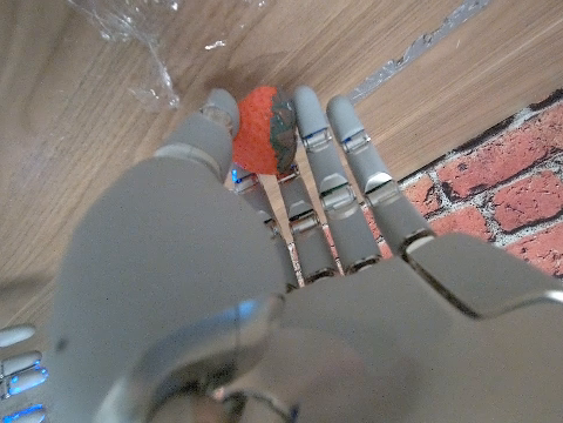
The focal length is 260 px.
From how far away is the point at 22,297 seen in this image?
0.340 m

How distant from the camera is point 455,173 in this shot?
0.400m

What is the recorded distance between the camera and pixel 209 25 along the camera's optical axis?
0.140 metres

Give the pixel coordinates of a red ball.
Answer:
(264, 127)

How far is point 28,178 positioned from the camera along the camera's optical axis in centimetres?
18.6

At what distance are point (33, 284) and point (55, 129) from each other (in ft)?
0.842

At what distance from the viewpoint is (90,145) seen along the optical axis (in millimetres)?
180

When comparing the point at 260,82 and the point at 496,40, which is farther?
the point at 496,40

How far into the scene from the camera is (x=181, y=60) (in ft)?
0.495

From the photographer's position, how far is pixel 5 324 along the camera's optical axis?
15.64 inches

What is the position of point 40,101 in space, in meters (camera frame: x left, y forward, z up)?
(0.127, 0.146, 0.053)

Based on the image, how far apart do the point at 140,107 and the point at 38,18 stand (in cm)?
5.5

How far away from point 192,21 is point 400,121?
0.228 m

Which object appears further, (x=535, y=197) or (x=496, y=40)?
(x=535, y=197)

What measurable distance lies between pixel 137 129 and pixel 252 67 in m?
0.086

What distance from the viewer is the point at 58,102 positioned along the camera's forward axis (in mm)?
149

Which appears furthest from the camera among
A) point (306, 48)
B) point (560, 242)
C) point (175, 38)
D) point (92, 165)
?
point (560, 242)

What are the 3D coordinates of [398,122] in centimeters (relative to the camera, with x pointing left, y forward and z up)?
(-12.8, 28.3, 8.9)
